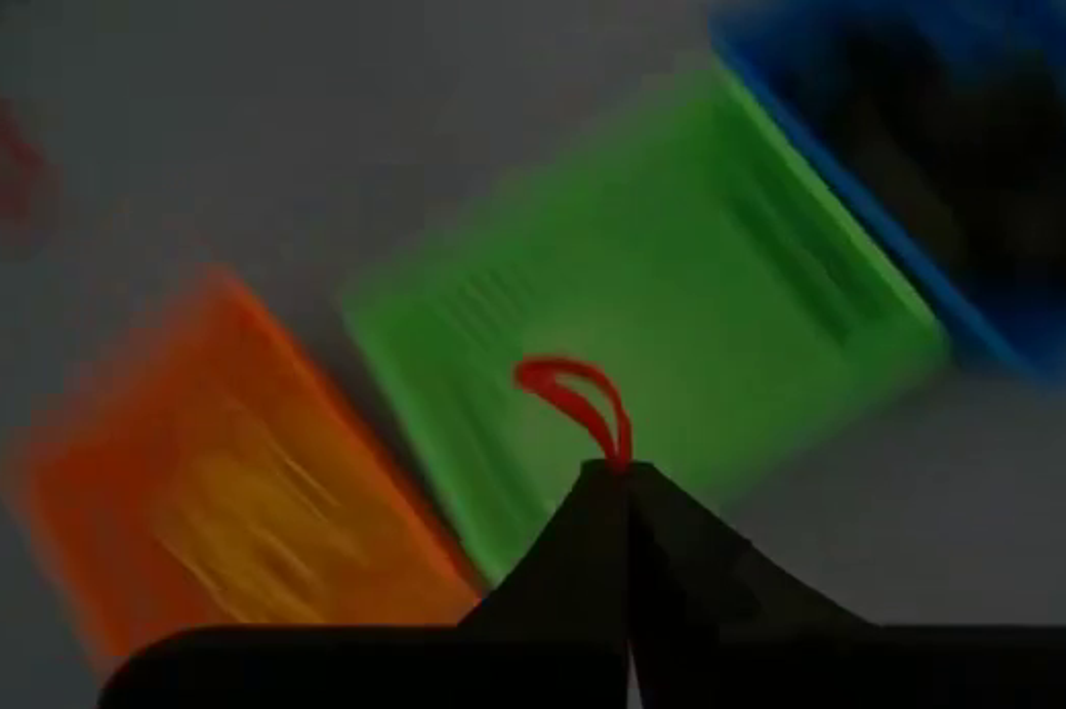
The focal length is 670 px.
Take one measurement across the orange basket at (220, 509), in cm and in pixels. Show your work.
Real size ≈ 12.1 cm
Edges: (84, 638), (363, 426)
Size in the image = √((363 - 84)² + (638 - 426)²) = 350 px
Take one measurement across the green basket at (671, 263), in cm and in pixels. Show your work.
Real size ≈ 15.1 cm
Edges: (425, 463), (839, 205)
Size in the image = √((839 - 425)² + (463 - 205)²) = 488 px
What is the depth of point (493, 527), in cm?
22.2
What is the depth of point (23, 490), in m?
0.240
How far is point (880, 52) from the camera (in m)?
0.247
